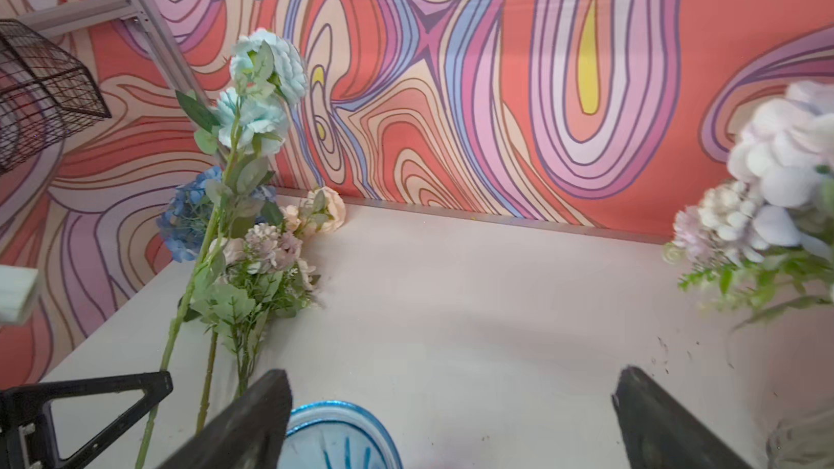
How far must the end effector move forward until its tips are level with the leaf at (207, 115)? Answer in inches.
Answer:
10.6
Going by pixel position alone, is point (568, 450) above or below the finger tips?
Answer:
below
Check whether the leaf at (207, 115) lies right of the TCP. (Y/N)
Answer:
N
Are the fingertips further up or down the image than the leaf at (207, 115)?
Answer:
down
